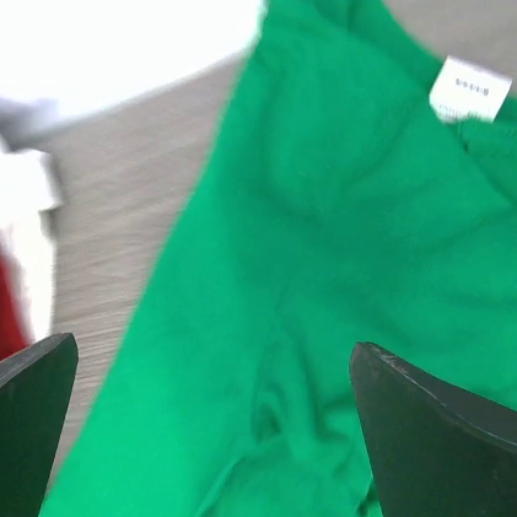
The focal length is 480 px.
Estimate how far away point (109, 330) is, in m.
0.333
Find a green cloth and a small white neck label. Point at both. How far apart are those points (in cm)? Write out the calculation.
Green cloth: pixel (349, 217), depth ≈ 25.3 cm
Small white neck label: pixel (467, 91), depth ≈ 23.3 cm
Difference across the image ≈ 7.9 cm
Depth difference = 25.3 - 23.3 = 2.0 cm
Distance = sqrt(difference across the image^2 + depth difference^2) = sqrt(7.9^2 + 2.0^2) = 8.1 cm
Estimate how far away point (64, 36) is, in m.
0.295
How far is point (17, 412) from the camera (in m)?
0.108
